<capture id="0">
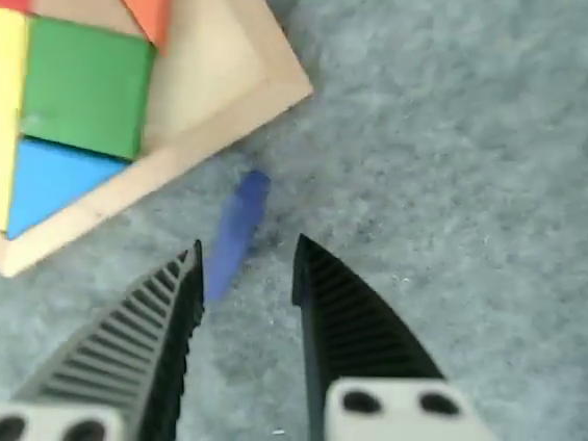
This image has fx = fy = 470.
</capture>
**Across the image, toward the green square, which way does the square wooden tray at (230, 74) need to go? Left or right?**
left

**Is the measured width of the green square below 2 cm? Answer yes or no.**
no

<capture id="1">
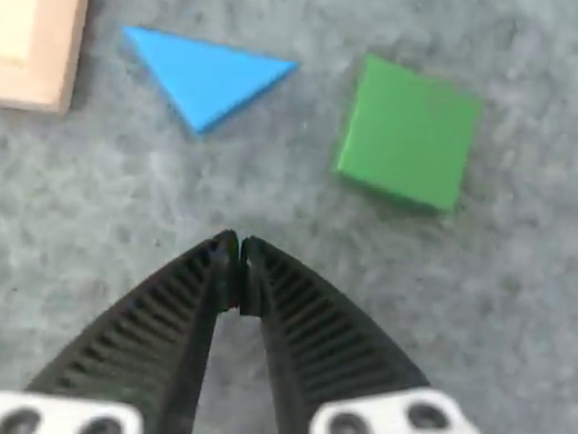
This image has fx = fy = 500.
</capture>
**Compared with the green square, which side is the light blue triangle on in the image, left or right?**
left

